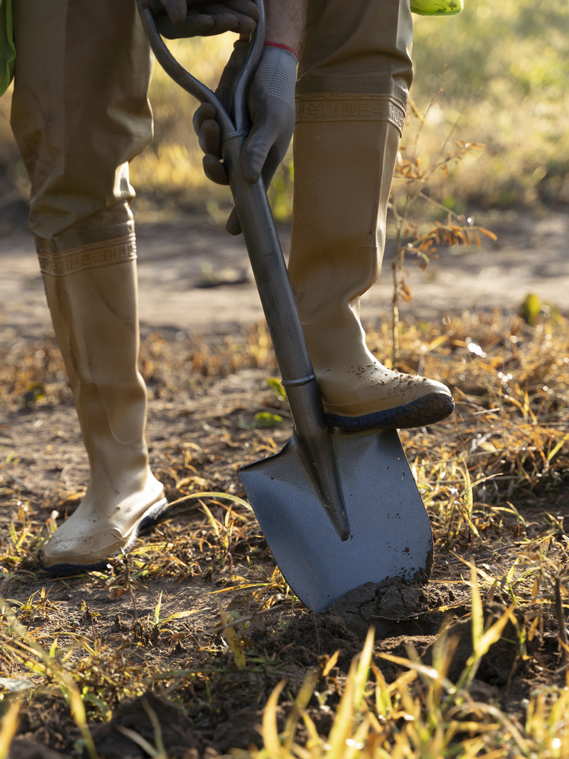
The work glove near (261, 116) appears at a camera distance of 111.2 cm.
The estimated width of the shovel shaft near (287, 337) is 3.6 cm.
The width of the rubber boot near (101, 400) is 9.0 cm.
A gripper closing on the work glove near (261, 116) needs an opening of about 10.4 cm.
